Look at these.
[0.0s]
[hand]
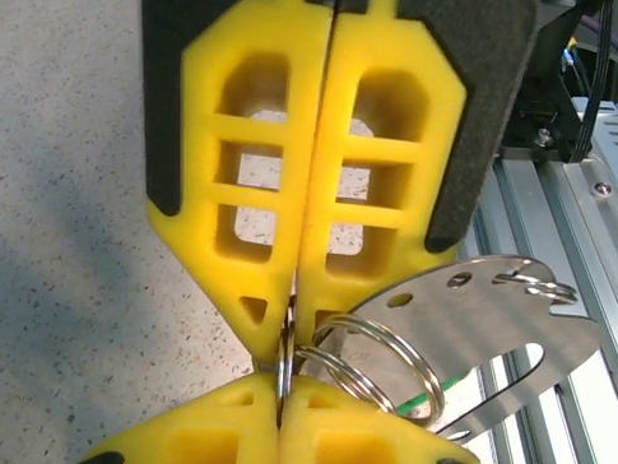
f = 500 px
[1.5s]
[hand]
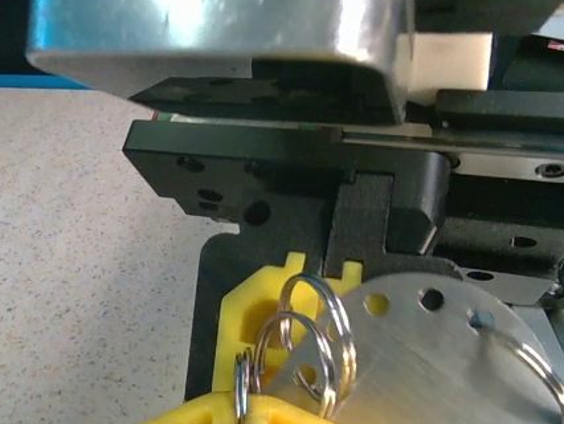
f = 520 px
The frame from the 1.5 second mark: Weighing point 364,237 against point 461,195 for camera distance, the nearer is point 364,237.
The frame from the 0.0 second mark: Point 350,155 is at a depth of 2.9 inches.
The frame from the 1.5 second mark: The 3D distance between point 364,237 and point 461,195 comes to 1.4 inches.
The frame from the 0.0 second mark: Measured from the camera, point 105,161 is 13.2 inches away.
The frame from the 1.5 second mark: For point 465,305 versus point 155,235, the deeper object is point 155,235.
